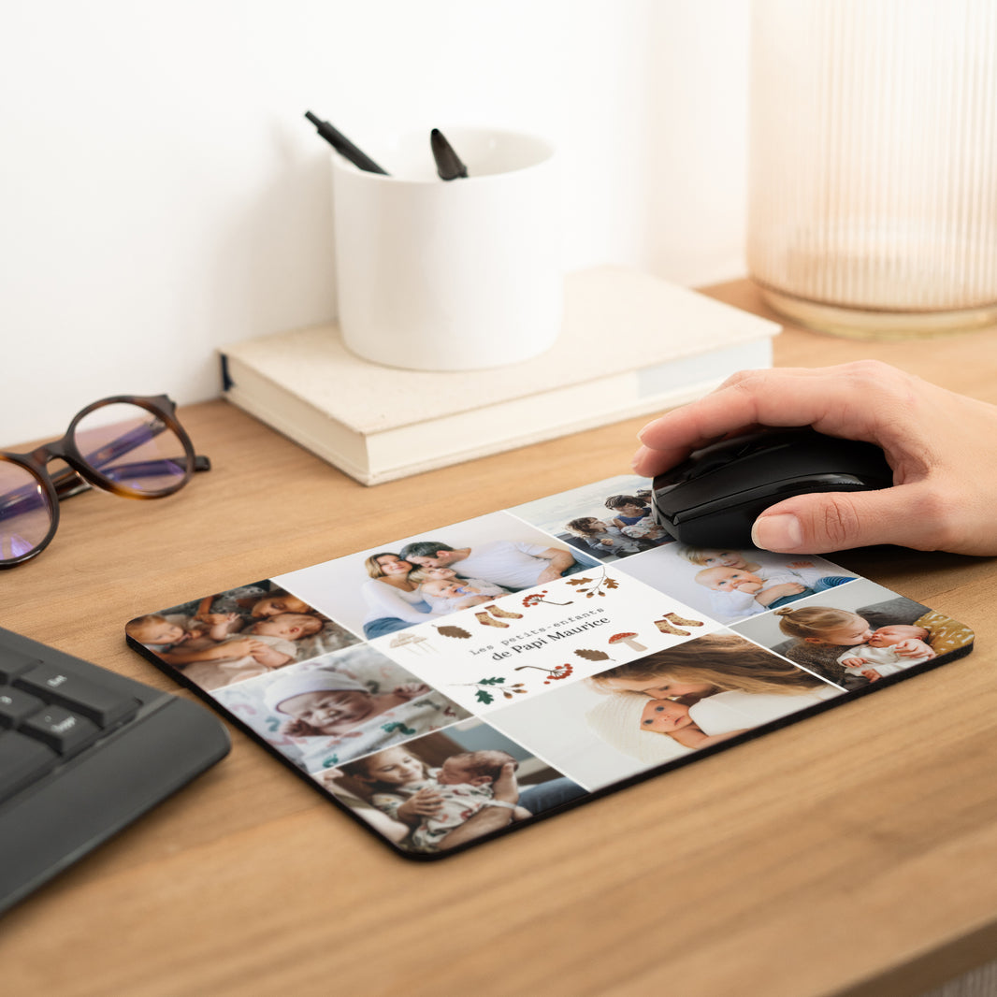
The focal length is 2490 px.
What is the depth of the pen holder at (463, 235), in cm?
106.1
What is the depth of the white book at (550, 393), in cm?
107.8
